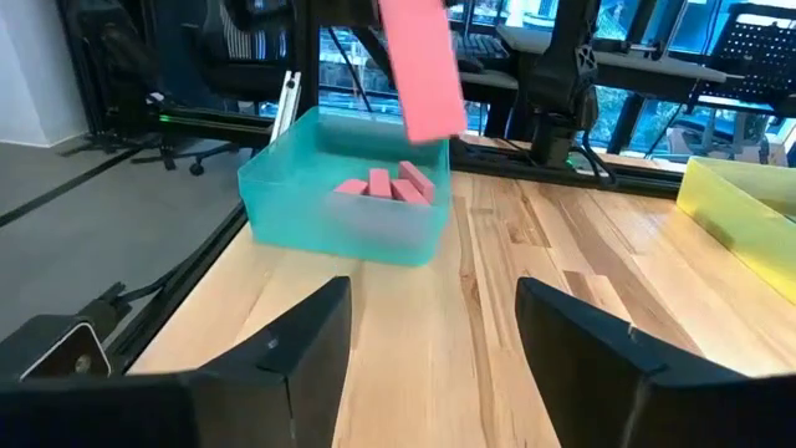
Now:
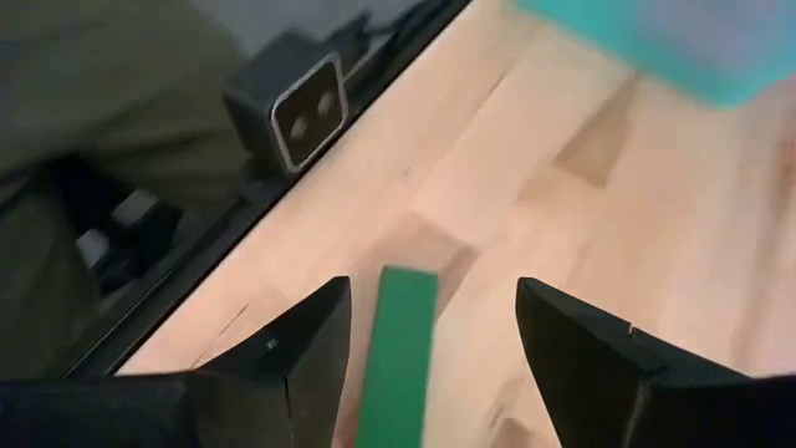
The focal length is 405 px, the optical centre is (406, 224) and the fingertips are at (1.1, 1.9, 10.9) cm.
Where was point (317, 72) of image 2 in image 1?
[73, 335]
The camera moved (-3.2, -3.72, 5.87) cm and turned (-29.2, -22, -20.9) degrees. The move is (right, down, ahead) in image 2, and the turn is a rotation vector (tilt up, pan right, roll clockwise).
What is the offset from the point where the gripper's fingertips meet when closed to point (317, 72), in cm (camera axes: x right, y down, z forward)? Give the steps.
In image 1: (73, 335)
Lens distortion: small, but the shift is too small to rely on once the turn is undone
Depth by eye ≈ 16.7 cm
Right of the camera = (x - centre x) · depth / focal length = (317 - 406) · 16.7 / 405 = -3.7 cm
Down from the camera = (y - centre y) · depth / focal length = (72 - 224) · 16.7 / 405 = -6.3 cm
From the fingertips = (right, down, depth) - fingertips = (-3.7, -6.3, 16.7) - (1.1, 1.9, 10.9) = (-4.8, -8.2, 5.8) cm
Between the fingers? no
